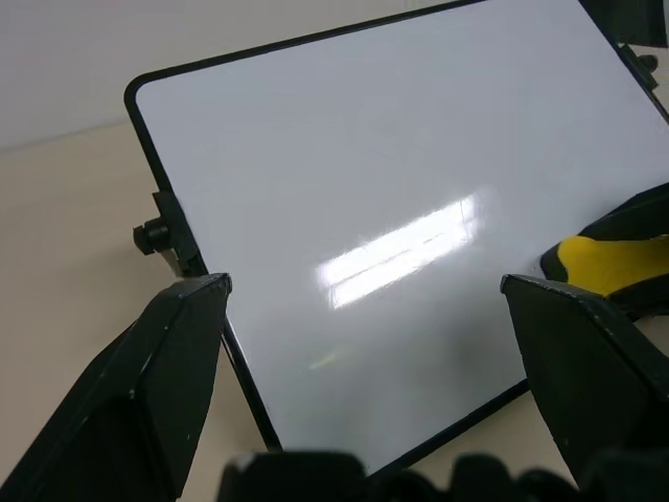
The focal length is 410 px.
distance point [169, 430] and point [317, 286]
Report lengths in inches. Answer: About 4.1 in
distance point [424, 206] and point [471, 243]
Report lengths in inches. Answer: About 1.1 in
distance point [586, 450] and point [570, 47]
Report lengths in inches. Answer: About 9.6 in
